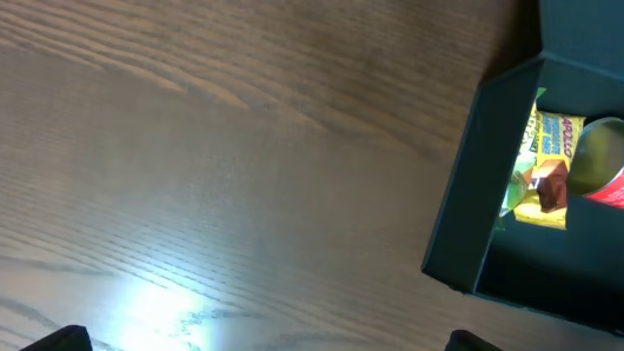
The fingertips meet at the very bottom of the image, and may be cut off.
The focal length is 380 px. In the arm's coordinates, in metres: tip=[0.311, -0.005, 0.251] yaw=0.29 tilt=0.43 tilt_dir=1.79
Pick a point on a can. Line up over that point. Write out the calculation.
Can: at (603, 177)
Where the gripper would land: (253, 240)
Error right in the picture: about 0.277 m
Error up in the picture: about 0.059 m
Picture right, in the arm's axes = (cos(yaw), sin(yaw)) = (cos(0.29), sin(0.29)) = (0.958, 0.286)
Picture up, in the arm's axes = (-sin(yaw), cos(yaw)) = (-0.286, 0.958)
Move = error right * picture right + error up * picture up = 0.277 * (0.958, 0.286) + 0.059 * (-0.286, 0.958) = (0.248, 0.136) m
New position = tip + move = (0.311, -0.005) + (0.248, 0.136) = (0.559, 0.131) m
Length of the move = sqrt(0.248^2 + 0.136^2) = 0.283 m
Lined up before moving (within 0.02 m)? 0.283 >= 0.02, so no
